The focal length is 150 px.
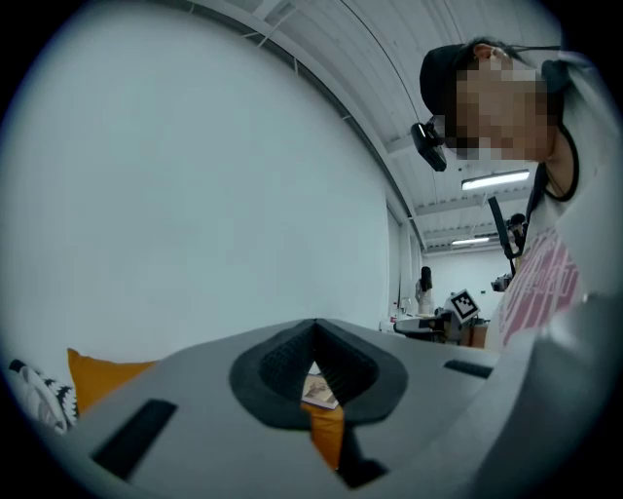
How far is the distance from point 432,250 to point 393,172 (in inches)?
146.95

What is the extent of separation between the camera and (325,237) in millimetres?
742

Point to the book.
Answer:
[318,391]

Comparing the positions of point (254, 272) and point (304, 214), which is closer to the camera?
point (254, 272)

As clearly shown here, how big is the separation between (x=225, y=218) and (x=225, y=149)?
10.11 inches

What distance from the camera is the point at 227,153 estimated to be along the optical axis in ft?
1.358

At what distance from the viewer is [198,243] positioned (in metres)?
0.349

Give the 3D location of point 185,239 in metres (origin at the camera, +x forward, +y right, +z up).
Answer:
(0.325, -0.339, 0.030)

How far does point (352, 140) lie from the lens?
3.778 feet

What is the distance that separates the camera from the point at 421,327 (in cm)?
26.8

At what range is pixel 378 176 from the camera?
151.5cm

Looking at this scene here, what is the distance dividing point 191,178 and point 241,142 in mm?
247

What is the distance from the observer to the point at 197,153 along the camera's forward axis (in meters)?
0.342

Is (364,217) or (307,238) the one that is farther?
(364,217)

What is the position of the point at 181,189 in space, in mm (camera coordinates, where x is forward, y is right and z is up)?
(317, -366, 173)

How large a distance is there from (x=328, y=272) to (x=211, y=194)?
0.601 metres

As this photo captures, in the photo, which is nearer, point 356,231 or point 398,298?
point 356,231

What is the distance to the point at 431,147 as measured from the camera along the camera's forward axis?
14.9cm
